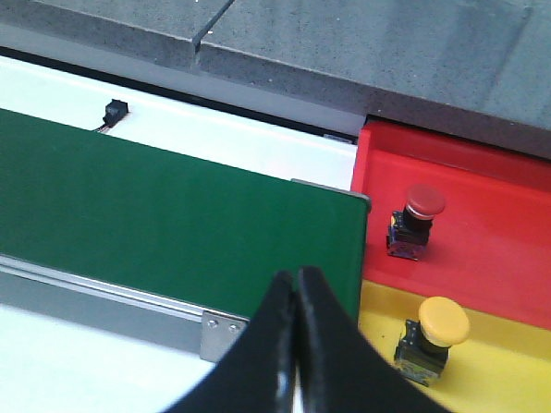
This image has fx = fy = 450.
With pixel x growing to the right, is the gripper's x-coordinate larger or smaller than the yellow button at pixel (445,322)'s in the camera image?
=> smaller
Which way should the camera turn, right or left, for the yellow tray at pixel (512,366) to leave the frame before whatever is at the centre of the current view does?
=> left
